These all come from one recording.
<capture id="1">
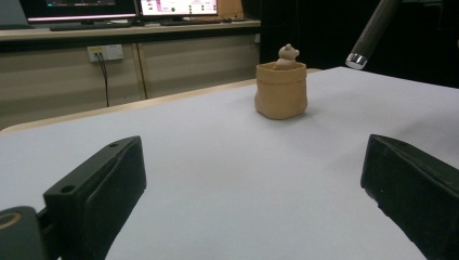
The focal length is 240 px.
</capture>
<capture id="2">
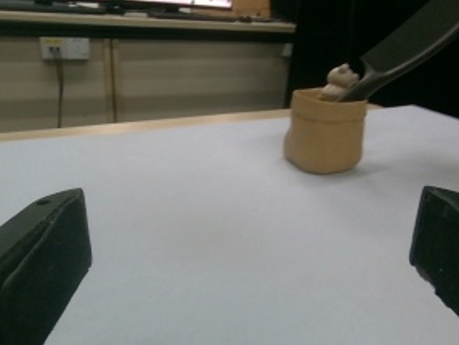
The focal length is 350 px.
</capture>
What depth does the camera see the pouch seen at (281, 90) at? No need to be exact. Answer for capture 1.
~344 millimetres.
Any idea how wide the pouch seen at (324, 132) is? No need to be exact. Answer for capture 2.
~74 millimetres.
